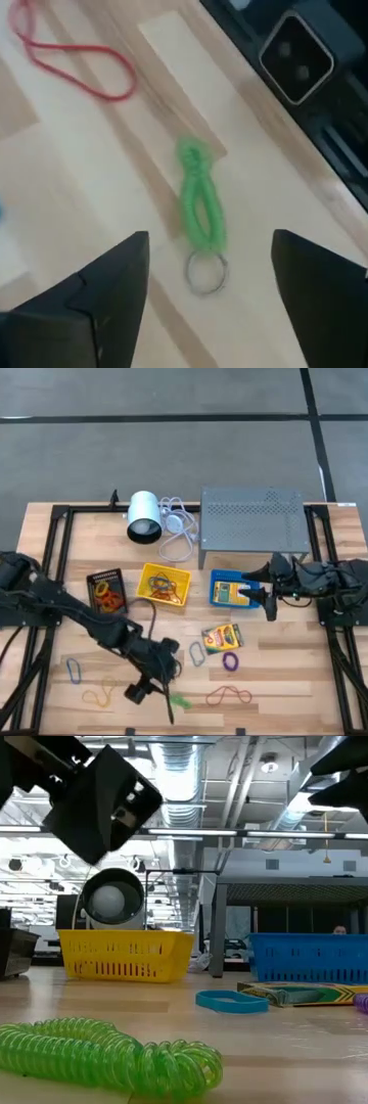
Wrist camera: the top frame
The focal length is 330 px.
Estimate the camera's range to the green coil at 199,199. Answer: Roughly 19 cm.
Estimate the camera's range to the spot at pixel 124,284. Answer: Roughly 7 cm.
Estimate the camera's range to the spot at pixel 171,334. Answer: Roughly 17 cm.
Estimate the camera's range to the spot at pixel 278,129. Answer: Roughly 22 cm.
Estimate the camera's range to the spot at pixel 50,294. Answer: Roughly 6 cm.
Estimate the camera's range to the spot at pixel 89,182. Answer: Roughly 19 cm.
